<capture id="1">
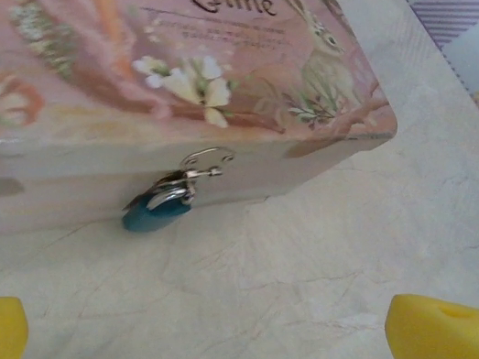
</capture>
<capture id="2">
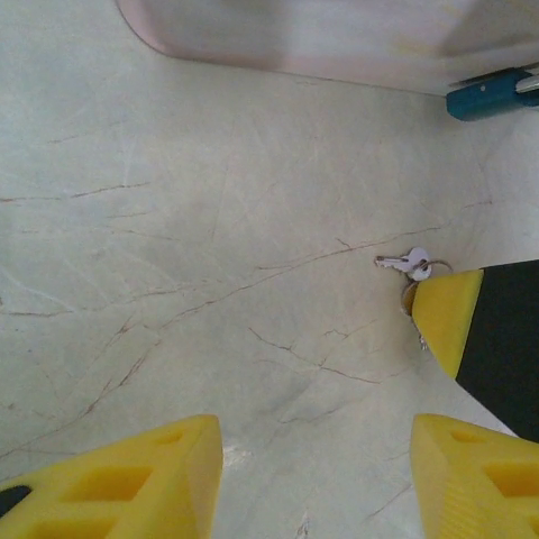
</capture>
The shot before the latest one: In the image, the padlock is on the left.
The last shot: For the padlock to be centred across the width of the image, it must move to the left.
